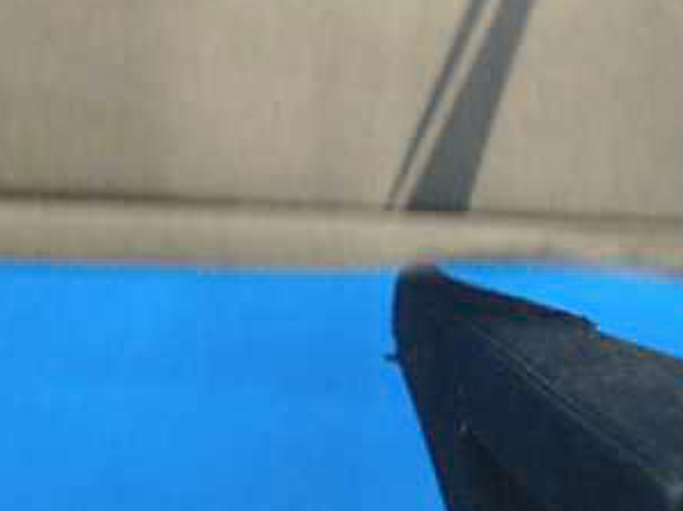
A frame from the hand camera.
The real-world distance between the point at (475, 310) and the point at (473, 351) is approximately 0.7 cm.
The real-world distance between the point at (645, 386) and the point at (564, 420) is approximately 0.6 cm.
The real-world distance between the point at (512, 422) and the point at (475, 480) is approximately 1.8 cm.
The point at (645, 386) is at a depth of 11.2 cm.
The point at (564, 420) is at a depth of 11.3 cm.
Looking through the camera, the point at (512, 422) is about 12.3 cm away.
